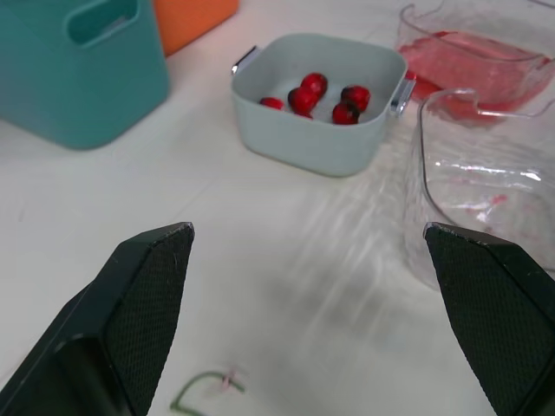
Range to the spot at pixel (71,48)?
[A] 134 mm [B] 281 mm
B
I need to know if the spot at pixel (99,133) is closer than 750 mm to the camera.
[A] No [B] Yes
B
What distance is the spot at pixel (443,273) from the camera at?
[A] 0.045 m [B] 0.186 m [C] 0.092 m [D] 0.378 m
C
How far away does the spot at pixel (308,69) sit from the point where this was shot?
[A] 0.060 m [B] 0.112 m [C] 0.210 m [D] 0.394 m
D
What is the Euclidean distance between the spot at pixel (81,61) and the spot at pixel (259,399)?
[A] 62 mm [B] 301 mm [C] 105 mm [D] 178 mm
B
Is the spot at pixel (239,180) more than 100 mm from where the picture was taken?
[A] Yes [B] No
A
